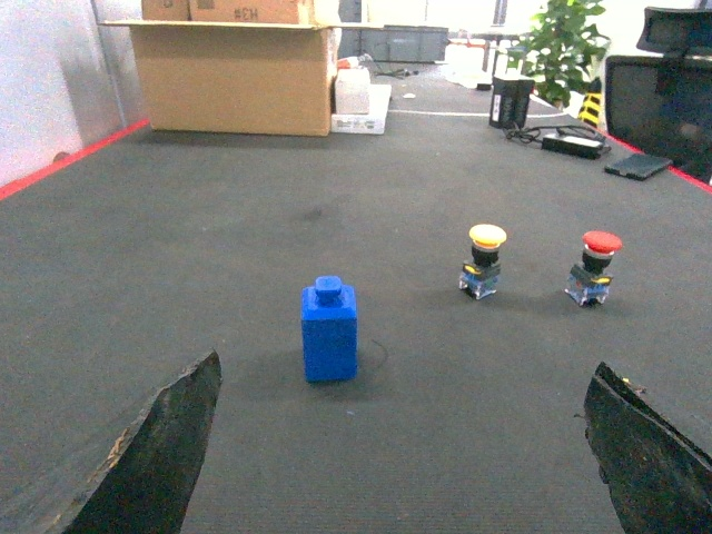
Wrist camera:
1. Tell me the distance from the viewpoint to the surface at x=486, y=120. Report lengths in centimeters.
The surface at x=486, y=120 has a depth from the camera of 136.5 centimeters.
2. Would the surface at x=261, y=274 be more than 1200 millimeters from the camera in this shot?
No
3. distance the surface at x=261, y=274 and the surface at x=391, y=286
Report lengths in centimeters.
The 3D distance between the surface at x=261, y=274 and the surface at x=391, y=286 comes to 16.2 centimeters.
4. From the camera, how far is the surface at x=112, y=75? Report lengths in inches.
The surface at x=112, y=75 appears at a camera distance of 43.5 inches.
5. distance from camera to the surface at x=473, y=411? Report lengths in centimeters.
Relative to the camera, the surface at x=473, y=411 sits at a depth of 37.9 centimeters.
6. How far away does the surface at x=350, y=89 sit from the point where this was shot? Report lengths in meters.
The distance between the lens and the surface at x=350, y=89 is 1.122 meters.
